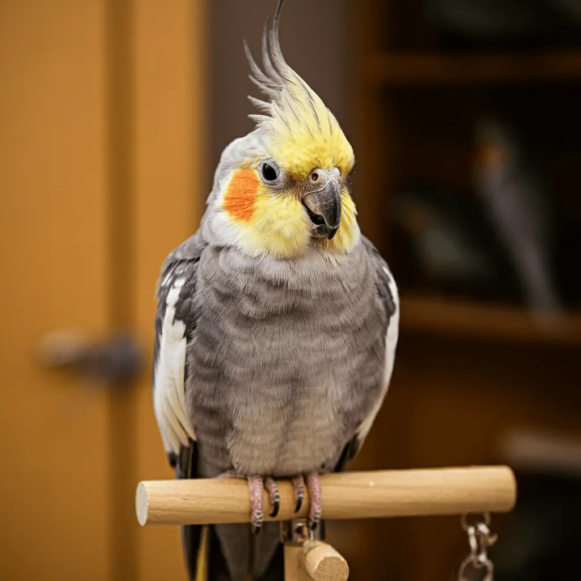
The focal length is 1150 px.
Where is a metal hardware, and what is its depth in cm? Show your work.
Location: (93, 356)
Endpoints: (40, 346), (143, 364)
Apparent size = sqrt((143 - 40)^2 + (364 - 346)^2) = 105 px
Physical size: about 11.0 cm
Depth = focal length * physical size / apparent size = 1150 * 11.0 / 105 = 120.5 cm
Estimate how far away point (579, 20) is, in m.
1.106
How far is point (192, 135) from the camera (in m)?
1.178
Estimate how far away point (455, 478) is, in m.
0.730
